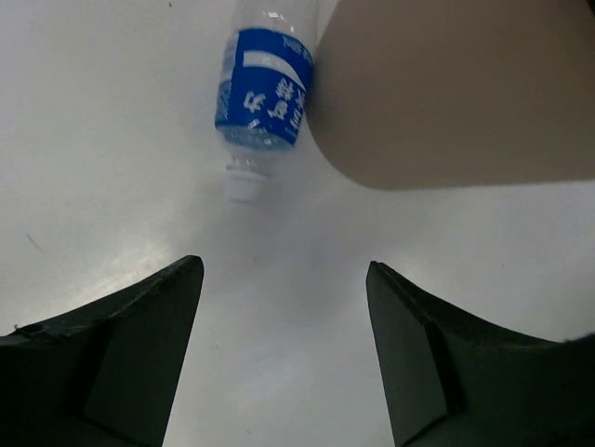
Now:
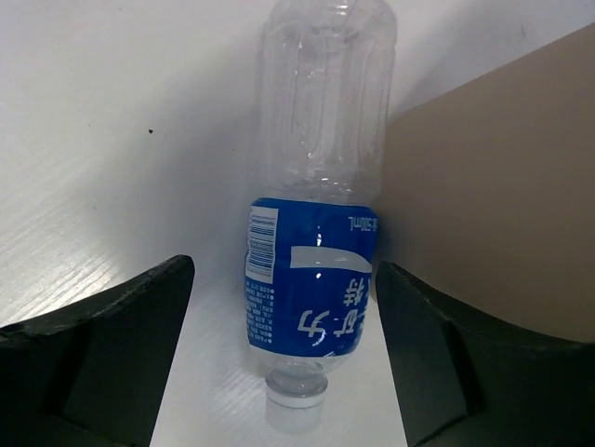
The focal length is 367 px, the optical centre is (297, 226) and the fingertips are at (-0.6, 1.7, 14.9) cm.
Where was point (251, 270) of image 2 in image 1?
[223, 76]
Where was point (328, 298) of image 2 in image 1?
[265, 86]
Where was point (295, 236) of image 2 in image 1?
[248, 46]
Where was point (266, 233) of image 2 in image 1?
[232, 49]
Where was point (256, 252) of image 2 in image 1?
[224, 63]
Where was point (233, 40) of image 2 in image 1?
out of view
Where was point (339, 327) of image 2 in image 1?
[272, 108]
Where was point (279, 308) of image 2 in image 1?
[233, 94]
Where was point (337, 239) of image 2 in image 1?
[272, 47]
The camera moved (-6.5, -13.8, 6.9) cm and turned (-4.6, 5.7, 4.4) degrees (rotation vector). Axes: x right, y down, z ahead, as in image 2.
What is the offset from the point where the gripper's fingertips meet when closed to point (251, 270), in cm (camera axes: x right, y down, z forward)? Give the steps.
In image 1: (223, 76)
Lens distortion: small
Without the rotation = (223, 76) rotated by (4.6, -5.7, -4.4) degrees = (167, 44)
Disparity in y = 44 - 270 = -226 px
Pixels from centre = 44 - 226 = -182 px
Depth = (focal length * move down - pixels from centre * move ahead) / disparity = (367 * (-13.8) - (-182) * 6.9) / (-226) = (-5064.6 - (-1255.8)) / (-226) = -3808.8 / (-226) = 16.9 cm
Right of the camera = (x - centre x) * depth / focal length = (251 - 297) * 16.9 / 367 = -2.1 cm
Down from the camera = (y - centre y) * depth / focal length = (270 - 226) * 16.9 / 367 = 2.0 cm
Offset = (right, down, depth) - fingertips = (-2.1, 2.0, 16.9) - (-0.6, 1.7, 14.9) = (-1.5, 0.3, 2.0) cm
Would closing now pinch that exact spot? maybe
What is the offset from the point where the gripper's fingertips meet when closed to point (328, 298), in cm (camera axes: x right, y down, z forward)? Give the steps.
In image 1: (265, 86)
Lens distortion: small
Without the rotation = (265, 86) rotated by (4.6, -5.7, -4.4) degrees = (214, 53)
Disparity in y = 53 - 298 = -245 px
Pixels from centre = 53 - 226 = -173 px
Depth = (focal length * move down - pixels from centre * move ahead) / disparity = (367 * (-13.8) - (-173) * 6.9) / (-245) = (-5064.6 - (-1193.7)) / (-245) = -3870.9 / (-245) = 15.8 cm
Right of the camera = (x - centre x) * depth / focal length = (328 - 297) * 15.8 / 367 = 1.3 cm
Down from the camera = (y - centre y) * depth / focal length = (298 - 226) * 15.8 / 367 = 3.1 cm
Offset = (right, down, depth) - fingertips = (1.3, 3.1, 15.8) - (-0.6, 1.7, 14.9) = (1.9, 1.4, 0.9) cm
Would closing now pinch that exact spot? maybe
